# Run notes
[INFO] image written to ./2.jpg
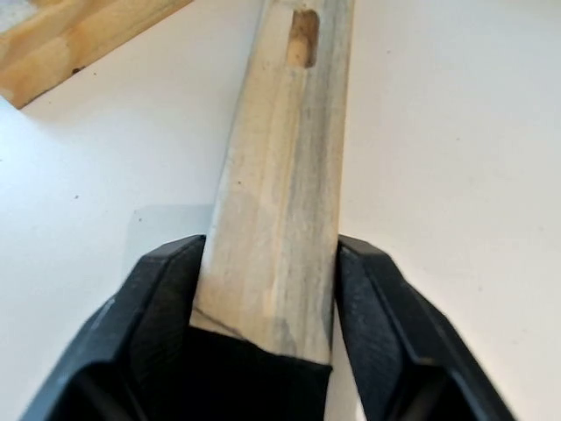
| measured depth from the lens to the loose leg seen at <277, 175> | 95 mm |
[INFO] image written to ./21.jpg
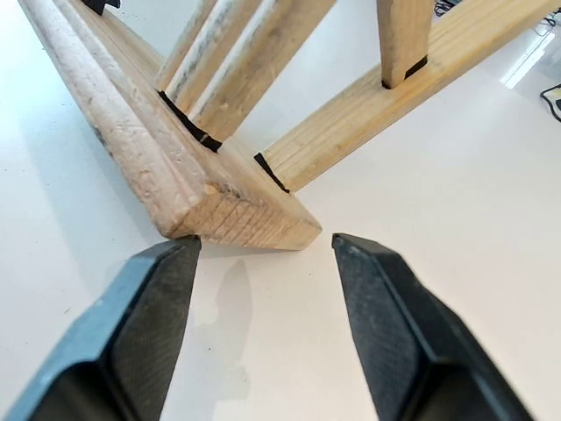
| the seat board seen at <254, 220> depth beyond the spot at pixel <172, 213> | 27 mm |
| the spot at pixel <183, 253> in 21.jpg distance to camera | 81 mm |
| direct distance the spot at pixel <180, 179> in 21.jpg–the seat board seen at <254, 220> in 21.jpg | 36 mm |
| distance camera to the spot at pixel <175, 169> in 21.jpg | 86 mm |
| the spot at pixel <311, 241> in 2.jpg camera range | 86 mm |
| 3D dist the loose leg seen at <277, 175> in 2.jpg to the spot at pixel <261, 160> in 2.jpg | 8 mm |
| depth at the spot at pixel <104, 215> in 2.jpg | 109 mm |
